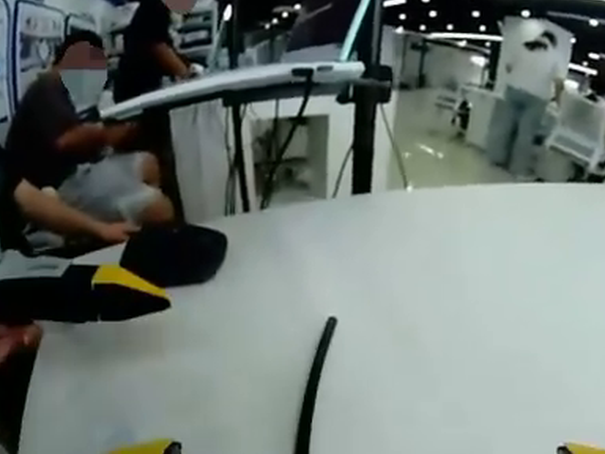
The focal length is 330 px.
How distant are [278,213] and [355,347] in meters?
0.20

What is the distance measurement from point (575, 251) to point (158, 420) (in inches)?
16.61

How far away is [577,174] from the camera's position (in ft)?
6.66

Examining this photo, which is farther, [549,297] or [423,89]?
[423,89]

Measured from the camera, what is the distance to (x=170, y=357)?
192 millimetres

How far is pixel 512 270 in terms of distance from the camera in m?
0.26

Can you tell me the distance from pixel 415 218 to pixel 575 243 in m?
0.20

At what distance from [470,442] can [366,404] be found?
0.198 feet

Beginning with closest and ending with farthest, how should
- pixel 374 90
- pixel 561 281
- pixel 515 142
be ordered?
pixel 561 281, pixel 374 90, pixel 515 142

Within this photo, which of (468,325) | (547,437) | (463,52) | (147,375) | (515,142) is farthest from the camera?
(463,52)

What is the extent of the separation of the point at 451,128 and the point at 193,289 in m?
4.58

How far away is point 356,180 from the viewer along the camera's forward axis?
21.61 inches

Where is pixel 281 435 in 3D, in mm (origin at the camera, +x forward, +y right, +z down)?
(143, -14, 102)

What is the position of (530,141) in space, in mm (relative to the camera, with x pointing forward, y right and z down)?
(2638, 2149, -950)

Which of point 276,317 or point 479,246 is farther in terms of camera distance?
point 479,246

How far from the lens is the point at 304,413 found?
0.493 ft

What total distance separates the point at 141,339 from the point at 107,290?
0.229 ft

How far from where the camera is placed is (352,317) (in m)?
0.22

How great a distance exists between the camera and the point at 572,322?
19.0 centimetres

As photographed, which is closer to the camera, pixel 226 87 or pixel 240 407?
pixel 240 407

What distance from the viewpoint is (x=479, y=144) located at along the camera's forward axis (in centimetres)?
353.0

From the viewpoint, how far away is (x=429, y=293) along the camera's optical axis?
0.23 metres

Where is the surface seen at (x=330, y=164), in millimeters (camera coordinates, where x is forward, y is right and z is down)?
(1922, 153, -365)
